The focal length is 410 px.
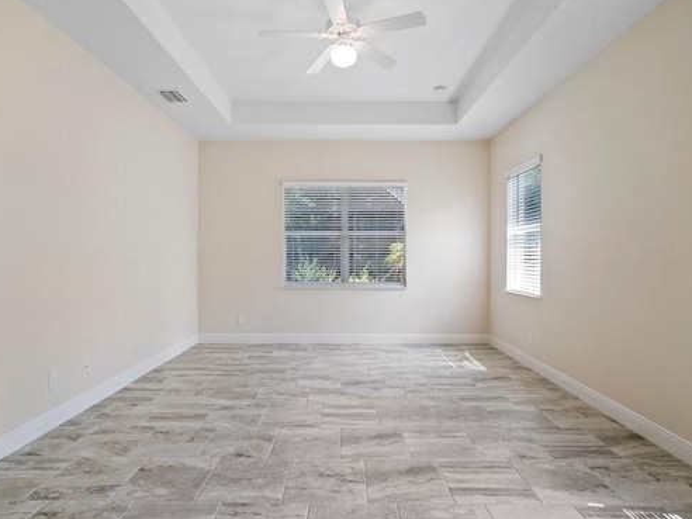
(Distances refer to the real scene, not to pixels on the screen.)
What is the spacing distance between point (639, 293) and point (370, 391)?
2.15 m

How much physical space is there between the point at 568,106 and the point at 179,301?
15.1ft

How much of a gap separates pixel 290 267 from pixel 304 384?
223 cm

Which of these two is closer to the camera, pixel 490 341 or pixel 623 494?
pixel 623 494

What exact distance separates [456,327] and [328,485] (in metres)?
3.92

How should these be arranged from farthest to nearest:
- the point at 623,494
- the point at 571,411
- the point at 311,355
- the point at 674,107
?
1. the point at 311,355
2. the point at 571,411
3. the point at 674,107
4. the point at 623,494

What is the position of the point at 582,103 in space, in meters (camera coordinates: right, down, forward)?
(1.93, -1.27, 3.39)

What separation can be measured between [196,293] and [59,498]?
3.74 metres

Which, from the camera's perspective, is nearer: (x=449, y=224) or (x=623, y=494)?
(x=623, y=494)

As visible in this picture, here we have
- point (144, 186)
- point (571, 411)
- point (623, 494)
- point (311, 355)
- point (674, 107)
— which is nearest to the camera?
point (623, 494)

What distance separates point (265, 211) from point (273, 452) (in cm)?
372

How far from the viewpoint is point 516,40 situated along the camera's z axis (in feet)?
10.4

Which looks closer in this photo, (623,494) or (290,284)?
(623,494)

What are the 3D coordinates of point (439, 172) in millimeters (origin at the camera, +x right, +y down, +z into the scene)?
(1273, -1189, 5656)

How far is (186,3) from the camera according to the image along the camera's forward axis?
9.65 feet

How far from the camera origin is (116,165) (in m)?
3.55

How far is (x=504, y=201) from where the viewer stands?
5129 mm

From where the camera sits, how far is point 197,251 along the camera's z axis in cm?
561

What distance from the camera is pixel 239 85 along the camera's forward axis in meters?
4.41

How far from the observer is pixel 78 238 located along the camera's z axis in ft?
9.97

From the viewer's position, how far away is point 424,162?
18.5 feet

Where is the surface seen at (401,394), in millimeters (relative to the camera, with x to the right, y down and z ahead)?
(476, 1164, 3556)

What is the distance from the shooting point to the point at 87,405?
10.4 ft
